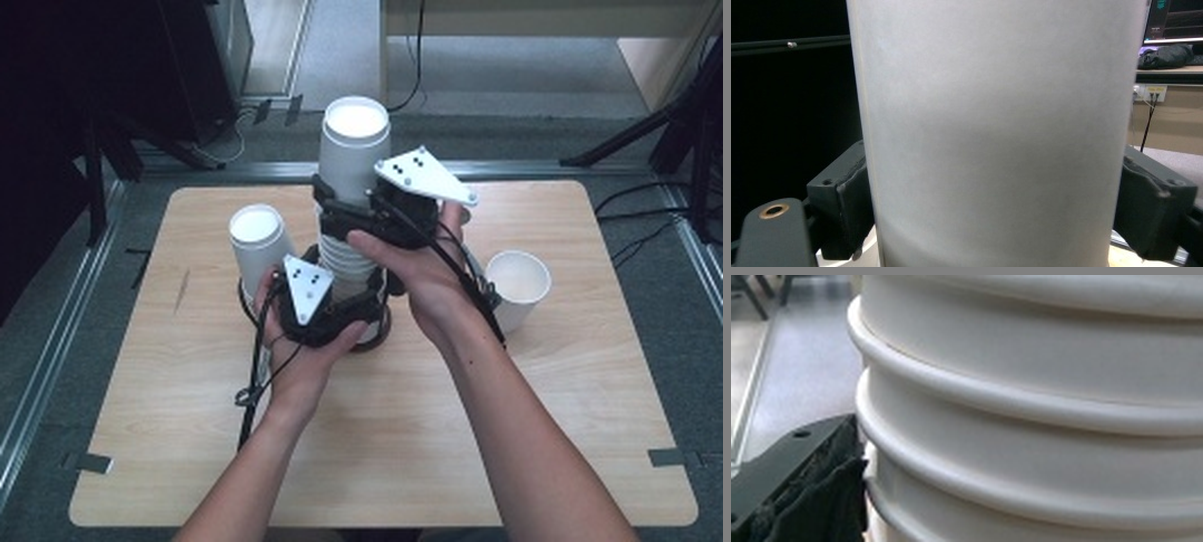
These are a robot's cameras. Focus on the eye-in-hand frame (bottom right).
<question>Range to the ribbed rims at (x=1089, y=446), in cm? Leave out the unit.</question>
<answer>5.9</answer>
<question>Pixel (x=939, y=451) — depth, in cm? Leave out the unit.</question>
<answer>6.7</answer>
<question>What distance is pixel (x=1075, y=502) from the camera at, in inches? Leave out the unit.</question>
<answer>2.4</answer>
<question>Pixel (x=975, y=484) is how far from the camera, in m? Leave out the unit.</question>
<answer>0.064</answer>
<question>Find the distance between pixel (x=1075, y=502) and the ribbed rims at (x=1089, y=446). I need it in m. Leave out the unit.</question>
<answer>0.007</answer>
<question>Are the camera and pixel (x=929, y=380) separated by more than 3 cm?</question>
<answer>yep</answer>
